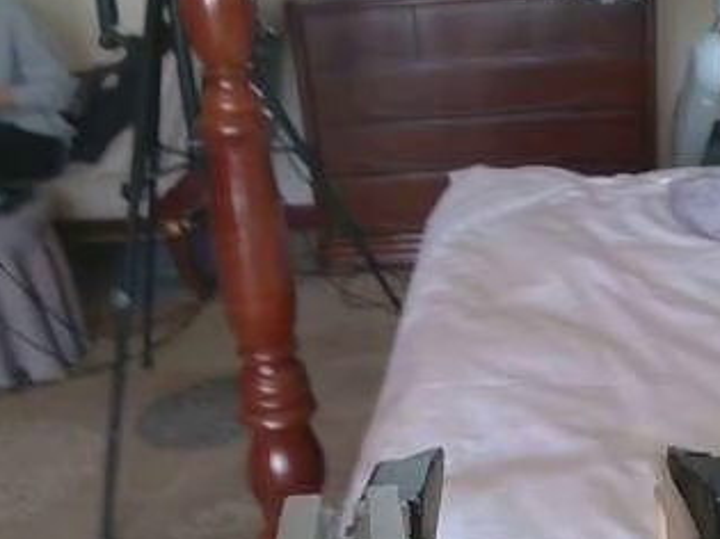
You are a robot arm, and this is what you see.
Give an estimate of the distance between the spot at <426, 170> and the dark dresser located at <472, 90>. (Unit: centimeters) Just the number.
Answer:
30.8
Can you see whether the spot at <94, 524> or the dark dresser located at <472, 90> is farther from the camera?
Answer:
dark dresser located at <472, 90>
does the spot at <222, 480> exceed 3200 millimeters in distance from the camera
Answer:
no
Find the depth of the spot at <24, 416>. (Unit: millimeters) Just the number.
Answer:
2312
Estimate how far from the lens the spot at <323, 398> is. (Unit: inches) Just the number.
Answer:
87.6
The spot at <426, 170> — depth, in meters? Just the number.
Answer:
3.025
